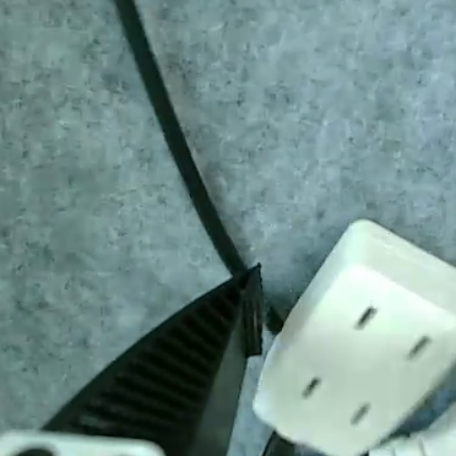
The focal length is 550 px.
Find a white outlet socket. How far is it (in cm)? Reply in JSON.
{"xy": [372, 346], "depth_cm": 12.3}
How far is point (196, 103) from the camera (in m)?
0.131
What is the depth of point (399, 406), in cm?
12.8
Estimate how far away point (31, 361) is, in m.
0.178
